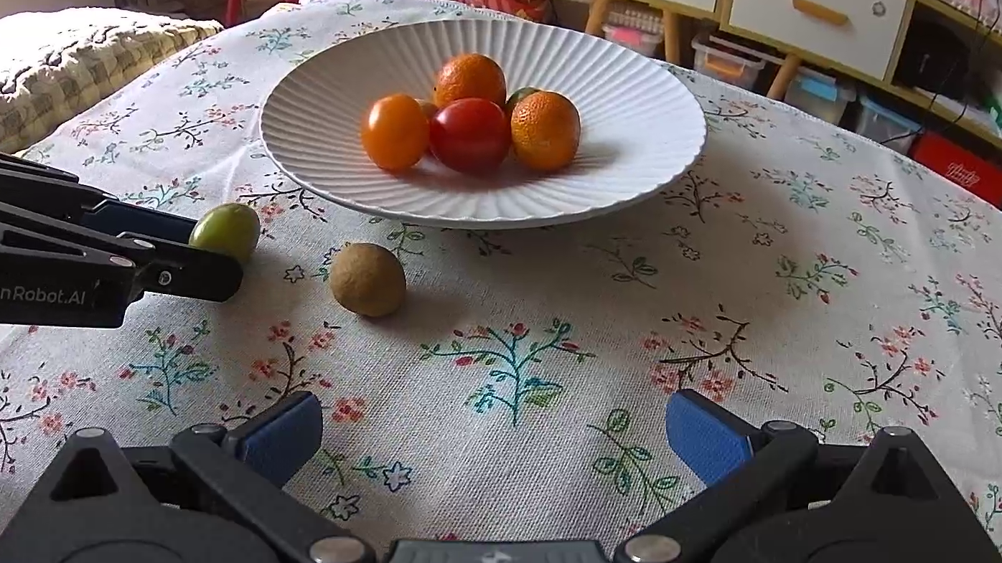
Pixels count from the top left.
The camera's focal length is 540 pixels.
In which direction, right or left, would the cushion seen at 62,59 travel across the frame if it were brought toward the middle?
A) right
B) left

A

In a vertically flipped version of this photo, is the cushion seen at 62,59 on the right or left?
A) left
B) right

A

